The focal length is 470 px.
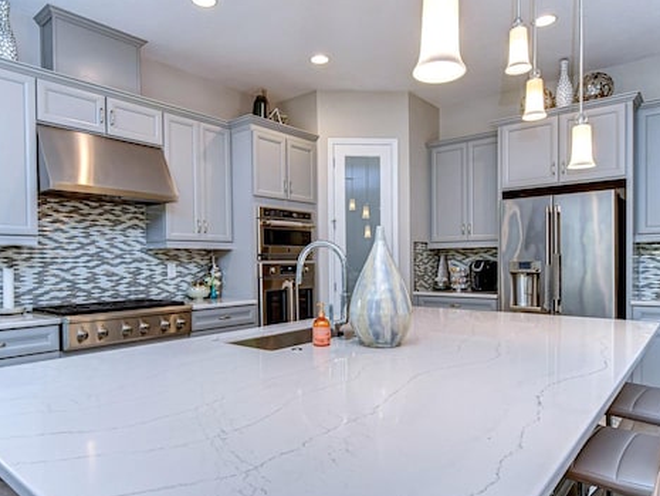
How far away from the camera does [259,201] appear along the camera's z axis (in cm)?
387

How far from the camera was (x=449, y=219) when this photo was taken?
15.4 feet

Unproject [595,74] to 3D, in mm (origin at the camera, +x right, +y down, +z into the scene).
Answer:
(2157, -1406, 3847)

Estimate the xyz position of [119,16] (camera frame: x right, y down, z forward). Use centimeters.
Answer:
(-137, -151, 309)

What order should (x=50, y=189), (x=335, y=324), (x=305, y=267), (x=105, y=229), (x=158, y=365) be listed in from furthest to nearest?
(x=305, y=267)
(x=105, y=229)
(x=50, y=189)
(x=335, y=324)
(x=158, y=365)

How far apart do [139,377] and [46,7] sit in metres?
2.79

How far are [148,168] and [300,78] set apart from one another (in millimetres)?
1639

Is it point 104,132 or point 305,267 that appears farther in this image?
point 305,267

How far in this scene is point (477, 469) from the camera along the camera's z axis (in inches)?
28.9

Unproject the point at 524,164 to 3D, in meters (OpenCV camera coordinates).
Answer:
(1.66, -0.71, 4.02)

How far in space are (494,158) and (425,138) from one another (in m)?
0.73

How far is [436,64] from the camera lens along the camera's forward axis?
52.5 inches

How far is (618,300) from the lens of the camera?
348 centimetres

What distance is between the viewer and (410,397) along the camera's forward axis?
110cm

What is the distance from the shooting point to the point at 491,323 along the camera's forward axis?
228 cm

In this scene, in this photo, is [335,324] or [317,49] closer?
[335,324]

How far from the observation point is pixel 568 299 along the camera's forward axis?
11.9 feet

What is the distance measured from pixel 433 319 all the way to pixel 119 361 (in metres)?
1.52

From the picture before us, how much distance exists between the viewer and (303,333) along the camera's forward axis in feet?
6.95

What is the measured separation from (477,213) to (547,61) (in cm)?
140

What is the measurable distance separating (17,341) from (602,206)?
3.92m

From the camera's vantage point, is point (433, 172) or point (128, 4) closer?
point (128, 4)

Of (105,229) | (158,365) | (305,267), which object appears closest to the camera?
(158,365)
